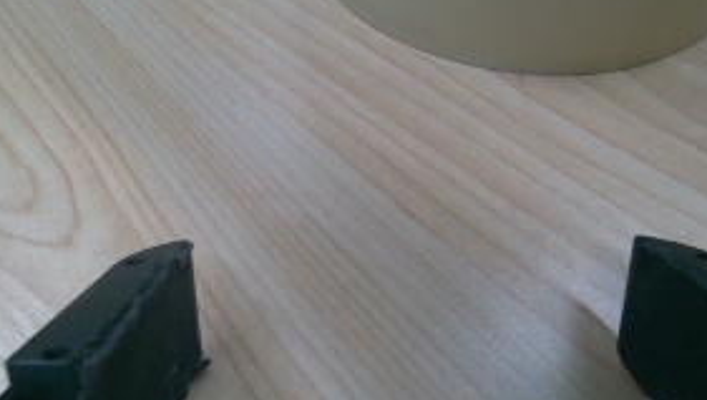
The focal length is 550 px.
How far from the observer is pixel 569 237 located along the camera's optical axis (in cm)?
11.2

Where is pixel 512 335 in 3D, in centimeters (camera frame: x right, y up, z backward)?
(3.0, -2.6, -10.1)

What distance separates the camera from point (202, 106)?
13.2cm

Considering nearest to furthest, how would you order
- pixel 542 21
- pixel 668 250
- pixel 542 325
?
pixel 668 250 → pixel 542 325 → pixel 542 21

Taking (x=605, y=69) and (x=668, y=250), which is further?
(x=605, y=69)

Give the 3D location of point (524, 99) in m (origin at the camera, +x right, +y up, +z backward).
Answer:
(0.041, 0.024, -0.132)

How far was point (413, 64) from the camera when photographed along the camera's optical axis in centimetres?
13.8

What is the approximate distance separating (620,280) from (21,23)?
159 millimetres

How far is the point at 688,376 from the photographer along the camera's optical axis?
0.073 m

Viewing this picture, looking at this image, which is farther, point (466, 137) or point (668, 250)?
point (466, 137)

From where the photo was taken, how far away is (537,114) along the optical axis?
12.9 cm

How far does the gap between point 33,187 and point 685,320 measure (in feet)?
0.414

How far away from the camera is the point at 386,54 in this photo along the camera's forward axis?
140mm

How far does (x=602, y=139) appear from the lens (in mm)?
125

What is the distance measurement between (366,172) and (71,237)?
6.3cm

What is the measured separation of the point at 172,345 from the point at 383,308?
42 millimetres

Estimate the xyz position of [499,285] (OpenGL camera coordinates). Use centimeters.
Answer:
(2.9, -1.7, -10.6)

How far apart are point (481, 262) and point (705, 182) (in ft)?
0.181

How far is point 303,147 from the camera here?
0.410 feet

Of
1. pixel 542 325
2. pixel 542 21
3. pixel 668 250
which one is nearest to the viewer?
pixel 668 250

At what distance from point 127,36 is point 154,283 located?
9.5 cm

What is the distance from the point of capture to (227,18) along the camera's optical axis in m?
0.148

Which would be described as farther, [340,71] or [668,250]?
[340,71]
